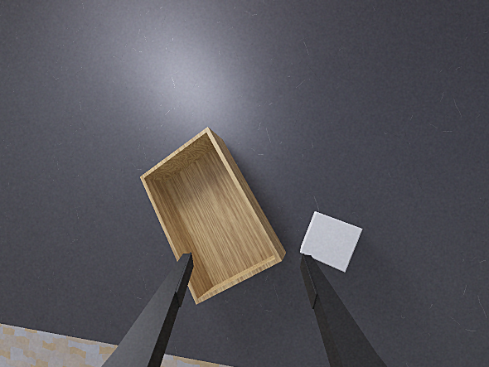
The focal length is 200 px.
Whether the tray near (211, 215) is to the gripper's right.
no
How deep is the tray near (211, 215) relative to the fingertips, in the gripper's pointing direction? Use a full sentence.
To be level with the tray near (211, 215), the gripper must still advance 16.7cm.
Is the gripper going to be short of the block near (331, 241) even after moving 3.2cm in the direction it points?
yes
left or right of the jaws: the block near (331, 241)
Use a full sentence.
The lateral correction needed for the block near (331, 241) is to the right.
